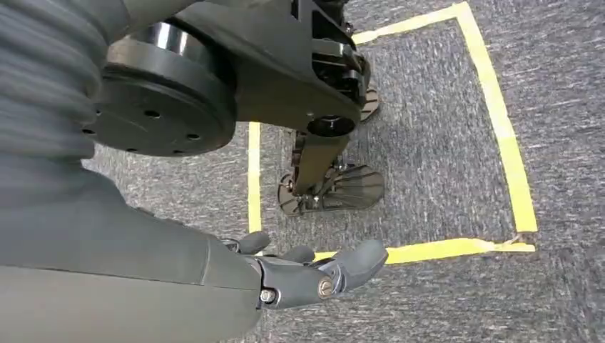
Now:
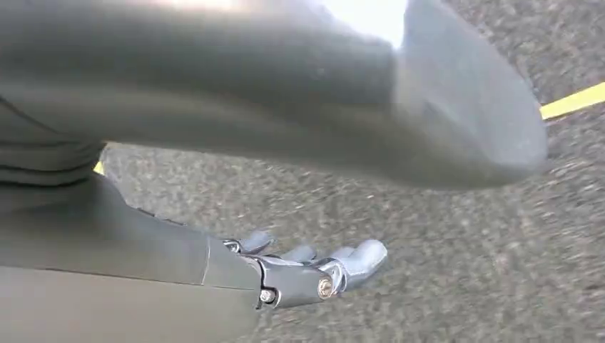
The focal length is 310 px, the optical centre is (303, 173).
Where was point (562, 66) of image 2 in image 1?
[573, 229]
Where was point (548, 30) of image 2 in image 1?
[567, 188]
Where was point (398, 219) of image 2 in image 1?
[371, 329]
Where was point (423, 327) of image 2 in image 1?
out of view
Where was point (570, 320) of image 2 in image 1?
out of view
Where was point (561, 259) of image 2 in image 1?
out of view
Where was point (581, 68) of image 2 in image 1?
[591, 238]
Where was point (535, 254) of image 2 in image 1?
out of view
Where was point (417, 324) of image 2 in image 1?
out of view
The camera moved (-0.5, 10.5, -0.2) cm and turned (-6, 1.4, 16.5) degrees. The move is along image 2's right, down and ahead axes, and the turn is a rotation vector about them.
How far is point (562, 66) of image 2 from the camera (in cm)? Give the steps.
In image 1: (573, 229)
Lens distortion: small
Without the rotation = (573, 229) rotated by (6, -1.4, -16.5) degrees = (560, 120)
Shift in y = 120 - 66 = 54 px
Pixels from centre = 120 - 173 = -53 px
Depth = (focal length × move down - pixels from centre × move ahead) / shift = (310 × 10.5 - (-53) × (-0.2)) / 54 = (3255 - 10.6) / 54 = 3244.4 / 54 = 60.1 cm
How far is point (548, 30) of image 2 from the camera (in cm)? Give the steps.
In image 1: (567, 188)
Lens distortion: small
Without the rotation = (567, 188) rotated by (6, -1.4, -16.5) degrees = (546, 82)
Shift in y = 82 - 30 = 52 px
Pixels from centre = 82 - 173 = -91 px
Depth = (focal length × move down - pixels from centre × move ahead) / shift = (310 × 10.5 - (-91) × (-0.2)) / 52 = (3255 - 18.2) / 52 = 3236.8 / 52 = 62.2 cm
